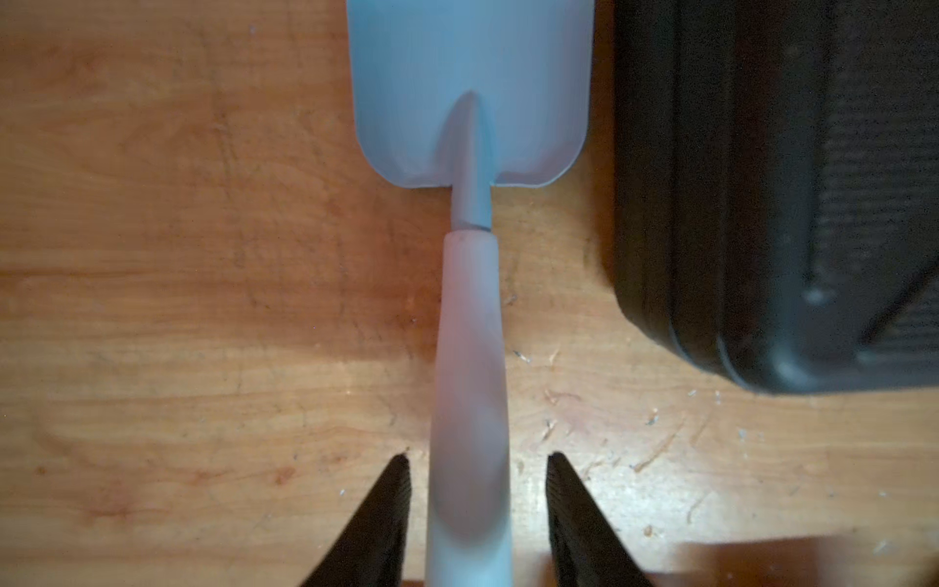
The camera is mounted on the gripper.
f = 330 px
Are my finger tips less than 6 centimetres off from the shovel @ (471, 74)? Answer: Nope.
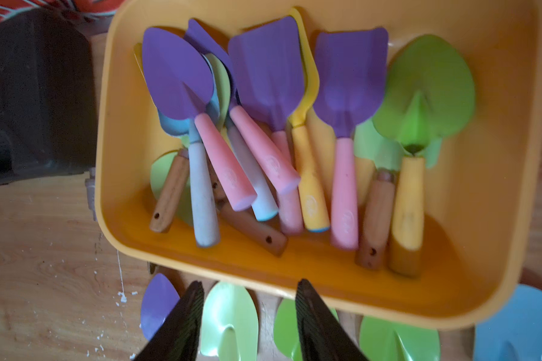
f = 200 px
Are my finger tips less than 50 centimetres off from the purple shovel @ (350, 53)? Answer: Yep.
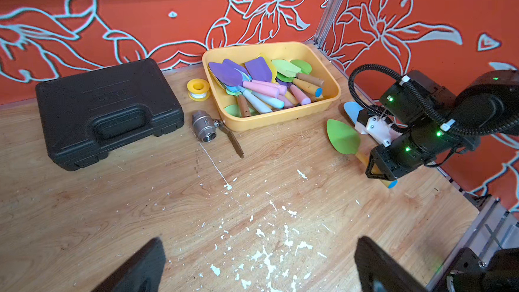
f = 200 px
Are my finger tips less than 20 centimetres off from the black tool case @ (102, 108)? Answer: Nope.
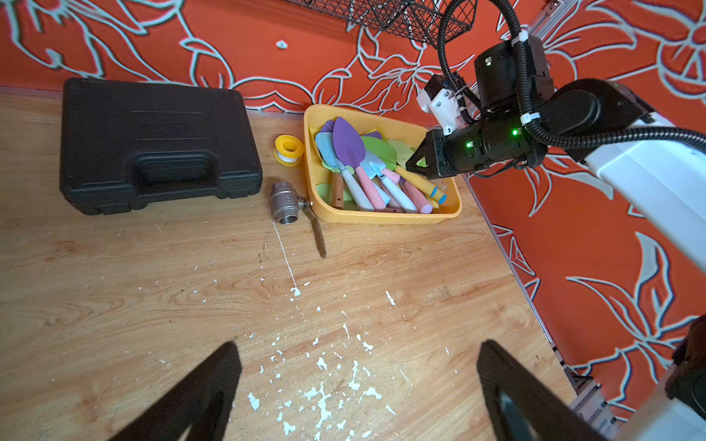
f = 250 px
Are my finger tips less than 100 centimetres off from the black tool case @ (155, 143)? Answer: Yep.
